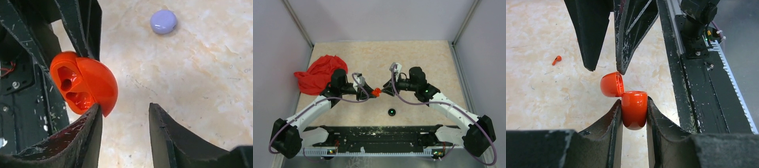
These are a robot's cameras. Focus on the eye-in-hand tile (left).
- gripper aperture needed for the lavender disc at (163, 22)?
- Around 5.0 centimetres
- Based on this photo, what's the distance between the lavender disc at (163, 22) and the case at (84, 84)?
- Around 30.2 centimetres
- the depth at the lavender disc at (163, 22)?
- Around 41.6 centimetres
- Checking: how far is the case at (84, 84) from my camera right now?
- Around 14.7 centimetres
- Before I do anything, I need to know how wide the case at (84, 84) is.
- Around 4.8 centimetres
